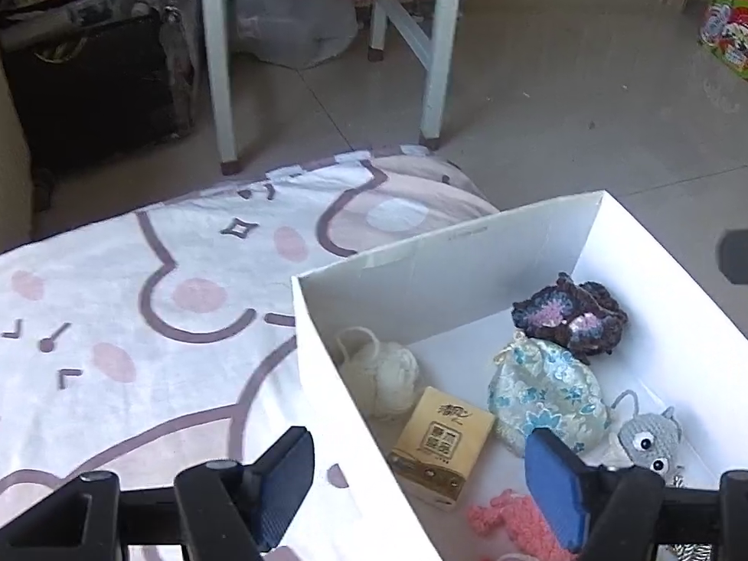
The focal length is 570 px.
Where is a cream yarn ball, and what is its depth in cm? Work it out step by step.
Pixel: (385, 366)
Opposite edges: (376, 336), (382, 419)
Apparent size = √((382 − 376)² + (419 − 336)²) = 83 px
True size ≈ 5.8 cm
Depth = focal length × true size / apparent size = 570 × 5.8 / 83 = 39.8 cm
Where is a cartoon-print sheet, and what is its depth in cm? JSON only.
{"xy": [77, 331], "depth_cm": 43.3}
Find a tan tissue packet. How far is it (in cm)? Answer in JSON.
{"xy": [442, 447], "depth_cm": 37.5}
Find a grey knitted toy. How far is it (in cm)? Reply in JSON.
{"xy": [649, 435], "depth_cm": 36.7}
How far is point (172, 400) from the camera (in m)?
0.404
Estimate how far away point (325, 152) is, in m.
0.924
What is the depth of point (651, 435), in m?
0.367
